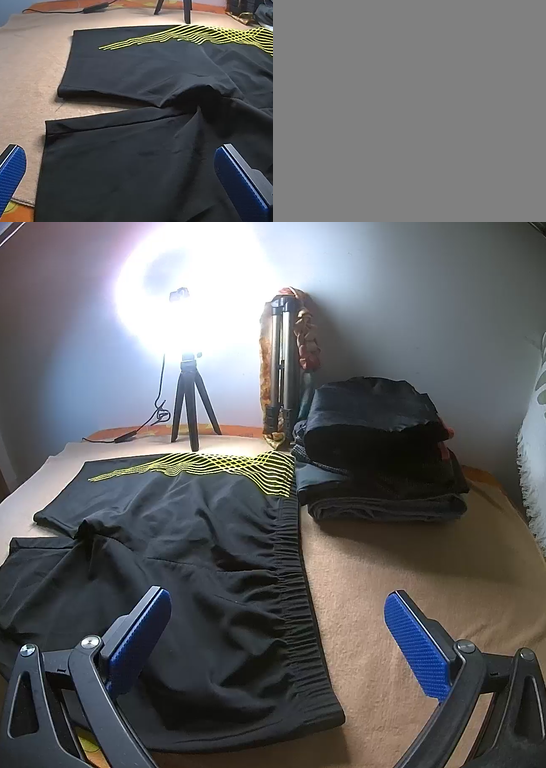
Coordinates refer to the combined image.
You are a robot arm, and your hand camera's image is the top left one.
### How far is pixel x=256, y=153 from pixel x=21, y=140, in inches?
11.8

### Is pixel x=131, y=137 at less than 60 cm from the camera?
Yes

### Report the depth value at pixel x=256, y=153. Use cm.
24.8

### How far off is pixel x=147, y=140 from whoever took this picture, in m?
0.265

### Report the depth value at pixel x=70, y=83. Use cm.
33.6

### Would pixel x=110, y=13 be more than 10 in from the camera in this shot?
Yes

